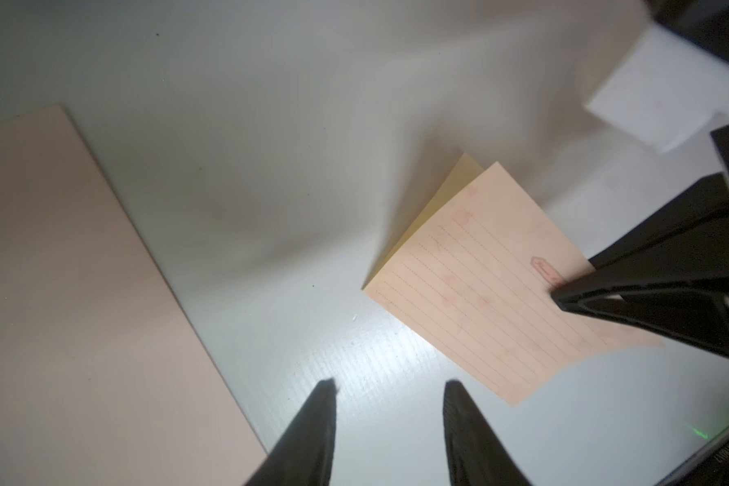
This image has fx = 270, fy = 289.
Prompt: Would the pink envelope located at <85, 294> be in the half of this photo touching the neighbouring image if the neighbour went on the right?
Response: no

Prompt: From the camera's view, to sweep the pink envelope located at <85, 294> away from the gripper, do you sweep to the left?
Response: yes

